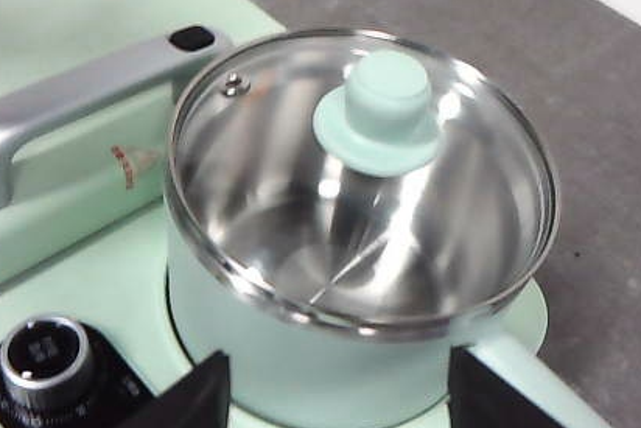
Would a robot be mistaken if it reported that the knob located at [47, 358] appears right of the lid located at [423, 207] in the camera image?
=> Yes
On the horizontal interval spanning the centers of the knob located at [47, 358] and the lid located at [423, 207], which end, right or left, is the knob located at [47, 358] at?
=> Left
